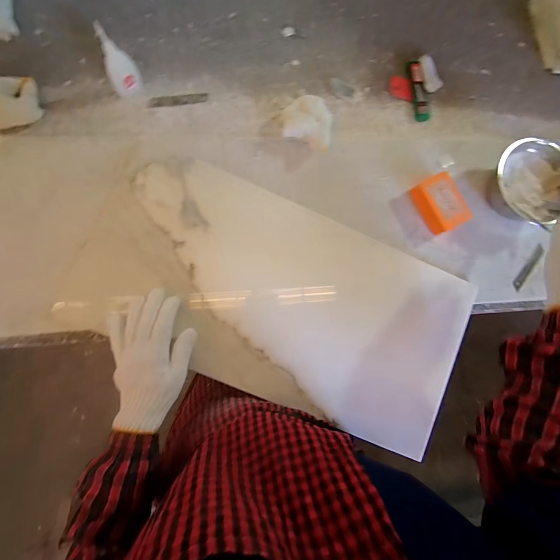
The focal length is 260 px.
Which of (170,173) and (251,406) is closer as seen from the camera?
(251,406)

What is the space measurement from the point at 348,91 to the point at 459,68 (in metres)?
0.240

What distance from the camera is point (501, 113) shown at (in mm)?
518

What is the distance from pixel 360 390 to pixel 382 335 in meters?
0.098

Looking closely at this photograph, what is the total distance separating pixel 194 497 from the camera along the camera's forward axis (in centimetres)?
20.7

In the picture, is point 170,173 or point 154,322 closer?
point 154,322

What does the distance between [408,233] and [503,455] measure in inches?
12.60

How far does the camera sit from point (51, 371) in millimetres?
1088

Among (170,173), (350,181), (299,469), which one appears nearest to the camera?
(299,469)

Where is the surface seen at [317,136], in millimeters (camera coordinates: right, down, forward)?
(61, -235, 428)

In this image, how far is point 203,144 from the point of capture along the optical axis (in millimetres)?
433

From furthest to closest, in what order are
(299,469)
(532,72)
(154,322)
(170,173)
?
(532,72)
(170,173)
(154,322)
(299,469)

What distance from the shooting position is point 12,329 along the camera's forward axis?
0.385 m

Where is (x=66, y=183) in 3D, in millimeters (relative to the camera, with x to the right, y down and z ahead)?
(-332, -150, 405)

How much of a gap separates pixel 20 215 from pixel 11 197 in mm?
30

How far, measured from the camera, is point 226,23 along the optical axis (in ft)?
1.538

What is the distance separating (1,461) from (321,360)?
1762 millimetres

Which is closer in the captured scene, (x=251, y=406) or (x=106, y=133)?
(x=251, y=406)

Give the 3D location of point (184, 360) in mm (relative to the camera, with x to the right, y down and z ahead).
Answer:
(-134, 113, 366)

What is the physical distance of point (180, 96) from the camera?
441mm

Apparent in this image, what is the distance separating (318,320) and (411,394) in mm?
192

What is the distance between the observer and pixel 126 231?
0.396 m

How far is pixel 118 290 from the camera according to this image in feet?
1.258
